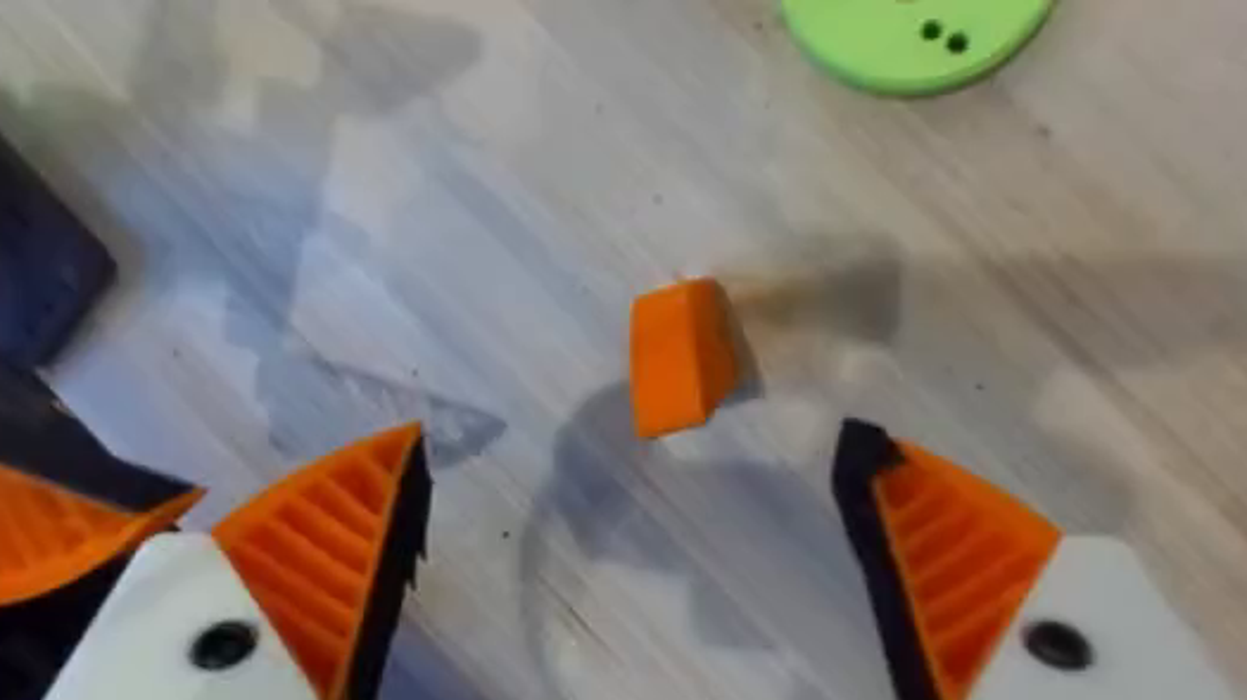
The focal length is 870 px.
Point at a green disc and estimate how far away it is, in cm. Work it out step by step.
Position in the image: (903, 46)
Edges: (804, 48), (1020, 48)
Size in the image = 1020 - 804 = 216 px
True size ≈ 6.5 cm
Depth = focal length · true size / size in the image = 870 · 6.5 / 216 = 26.2 cm
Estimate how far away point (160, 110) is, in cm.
35.4
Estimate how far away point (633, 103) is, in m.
0.308
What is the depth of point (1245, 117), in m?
0.265
